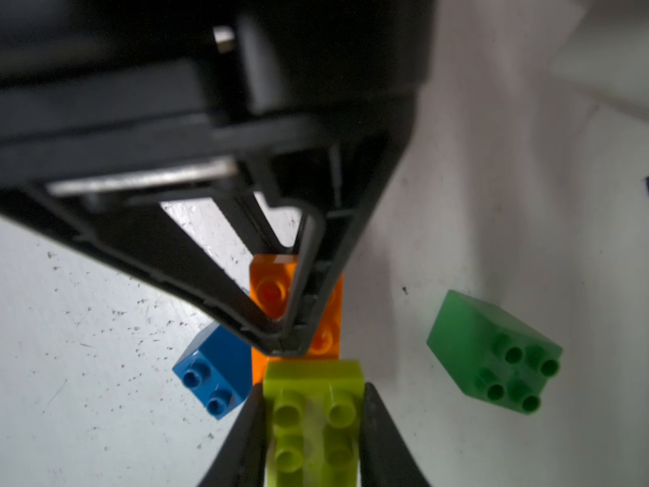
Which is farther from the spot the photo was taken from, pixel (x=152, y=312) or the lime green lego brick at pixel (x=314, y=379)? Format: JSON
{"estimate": "pixel (x=152, y=312)"}
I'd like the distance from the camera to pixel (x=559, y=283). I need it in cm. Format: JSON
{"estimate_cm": 15}
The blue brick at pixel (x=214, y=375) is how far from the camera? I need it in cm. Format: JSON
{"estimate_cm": 12}
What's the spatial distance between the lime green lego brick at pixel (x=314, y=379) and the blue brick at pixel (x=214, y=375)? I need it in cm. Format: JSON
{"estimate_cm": 6}
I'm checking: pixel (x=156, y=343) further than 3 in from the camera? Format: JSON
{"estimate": true}
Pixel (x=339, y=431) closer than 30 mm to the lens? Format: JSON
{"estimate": false}
